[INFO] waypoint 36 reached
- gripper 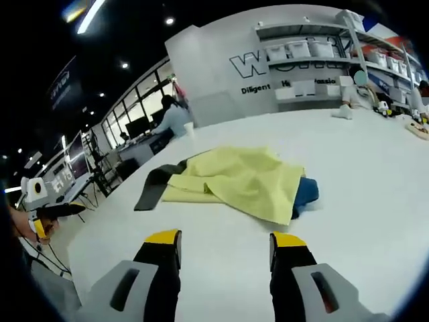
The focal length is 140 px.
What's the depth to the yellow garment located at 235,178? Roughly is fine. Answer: 31 centimeters
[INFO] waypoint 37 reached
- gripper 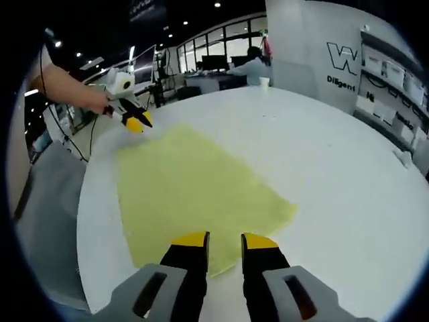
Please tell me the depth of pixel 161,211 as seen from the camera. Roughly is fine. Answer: 19 centimeters
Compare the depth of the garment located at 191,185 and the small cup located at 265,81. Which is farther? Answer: the small cup
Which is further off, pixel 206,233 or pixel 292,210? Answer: pixel 292,210
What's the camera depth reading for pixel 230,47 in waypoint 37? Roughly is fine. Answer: 306 centimeters
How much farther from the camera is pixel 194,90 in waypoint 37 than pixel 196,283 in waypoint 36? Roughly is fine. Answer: 218 centimeters
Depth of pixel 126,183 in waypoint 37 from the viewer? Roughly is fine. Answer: 23 centimeters
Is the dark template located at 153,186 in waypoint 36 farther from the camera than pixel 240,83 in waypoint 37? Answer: no
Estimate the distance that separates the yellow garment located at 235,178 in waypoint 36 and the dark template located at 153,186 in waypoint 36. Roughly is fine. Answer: 28 centimeters
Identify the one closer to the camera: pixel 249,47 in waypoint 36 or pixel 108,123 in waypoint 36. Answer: pixel 249,47 in waypoint 36
